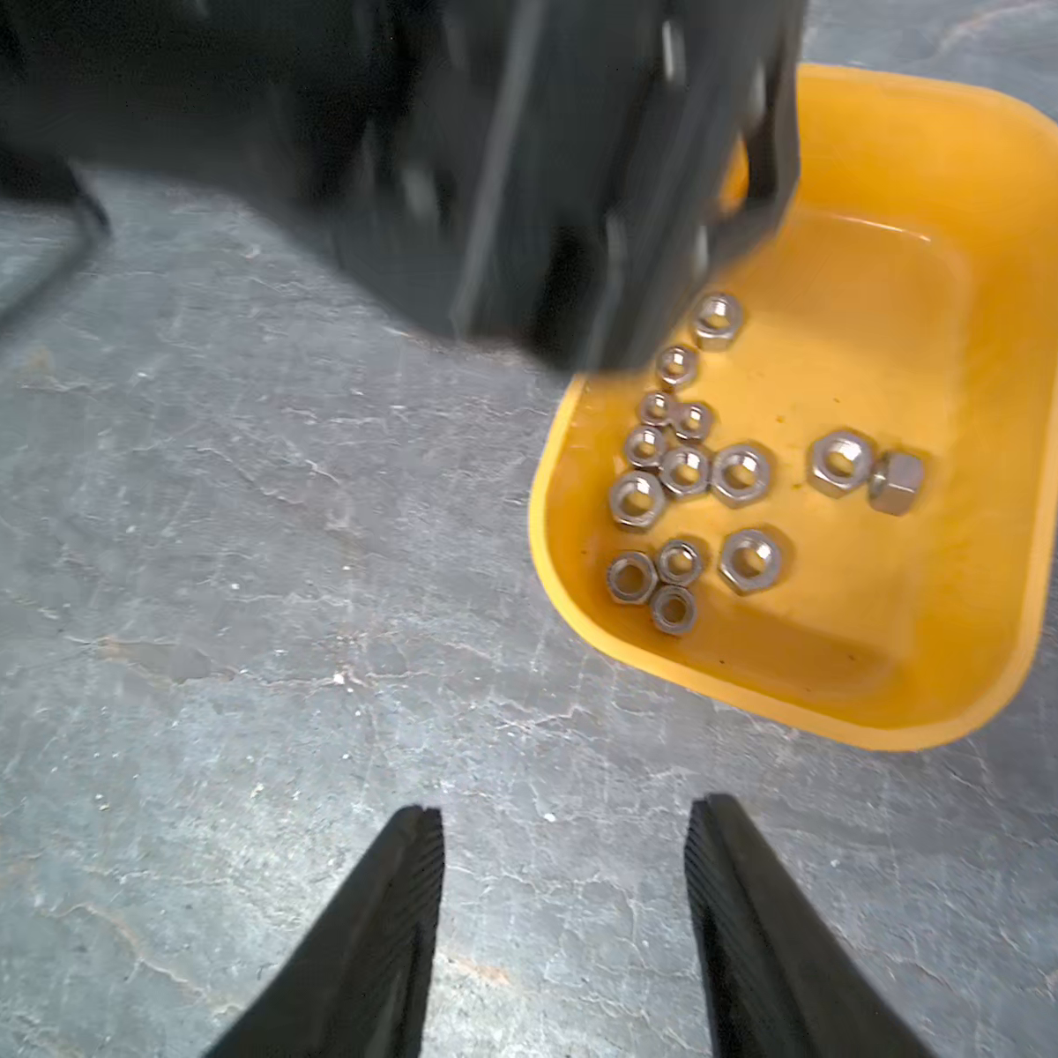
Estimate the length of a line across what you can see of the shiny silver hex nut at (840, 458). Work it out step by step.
Actual span ≈ 2.8 cm
Edges: (837, 496), (844, 430)
Span in the image = √((844 − 837)² + (496 − 430)²) = 66 px
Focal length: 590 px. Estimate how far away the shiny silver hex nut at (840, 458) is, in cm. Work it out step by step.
Distance = focal length × actual span / span in the image = 590 × 2.8 / 66 = 25.0 cm
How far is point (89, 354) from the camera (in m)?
0.347
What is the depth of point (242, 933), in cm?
24.5
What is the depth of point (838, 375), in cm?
27.8
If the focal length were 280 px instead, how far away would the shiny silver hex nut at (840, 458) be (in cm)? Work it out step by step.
Distance = focal length × actual span / span in the image = 280 × 2.8 / 66 = 11.9 cm
